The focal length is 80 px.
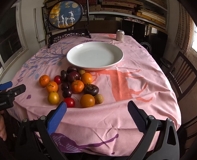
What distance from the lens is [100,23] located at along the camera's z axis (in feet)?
3.30

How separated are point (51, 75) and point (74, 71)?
0.388ft

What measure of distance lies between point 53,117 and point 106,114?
126 millimetres

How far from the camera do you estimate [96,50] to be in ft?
1.26

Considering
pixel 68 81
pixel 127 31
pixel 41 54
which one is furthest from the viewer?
pixel 127 31

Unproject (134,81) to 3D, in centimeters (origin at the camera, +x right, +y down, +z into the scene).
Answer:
(12.5, 0.5, 23.5)

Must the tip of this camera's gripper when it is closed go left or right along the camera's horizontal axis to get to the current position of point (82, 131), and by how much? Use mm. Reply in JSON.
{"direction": "left", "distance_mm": 33}

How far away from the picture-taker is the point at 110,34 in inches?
26.12

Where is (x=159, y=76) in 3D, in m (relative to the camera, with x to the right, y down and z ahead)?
(0.263, -0.017, 0.242)

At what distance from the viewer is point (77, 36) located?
2.066 feet

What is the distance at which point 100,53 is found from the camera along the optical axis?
356 mm

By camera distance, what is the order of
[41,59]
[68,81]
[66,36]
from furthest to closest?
[66,36] > [41,59] > [68,81]

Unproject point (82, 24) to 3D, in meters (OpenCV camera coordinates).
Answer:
(-0.261, -0.997, 1.045)

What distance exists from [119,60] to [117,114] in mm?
186

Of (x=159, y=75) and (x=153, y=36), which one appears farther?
(x=153, y=36)

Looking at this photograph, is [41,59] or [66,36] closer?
[41,59]

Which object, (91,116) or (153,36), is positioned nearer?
(91,116)

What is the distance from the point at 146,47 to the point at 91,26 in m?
1.03

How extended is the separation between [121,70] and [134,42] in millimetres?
399

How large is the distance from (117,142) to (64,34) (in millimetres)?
771

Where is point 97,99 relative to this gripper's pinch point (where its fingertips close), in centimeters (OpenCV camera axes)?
(-0.1, 1.0, 5.2)

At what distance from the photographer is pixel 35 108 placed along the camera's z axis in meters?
0.13

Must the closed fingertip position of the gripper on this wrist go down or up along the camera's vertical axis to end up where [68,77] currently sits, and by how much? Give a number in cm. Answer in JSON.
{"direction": "up", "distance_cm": 4.4}

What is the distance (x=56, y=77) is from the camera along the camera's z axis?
0.22 metres

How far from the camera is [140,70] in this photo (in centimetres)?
27.2

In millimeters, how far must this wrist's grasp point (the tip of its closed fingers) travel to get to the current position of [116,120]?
70

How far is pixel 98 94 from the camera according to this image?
0.613 ft
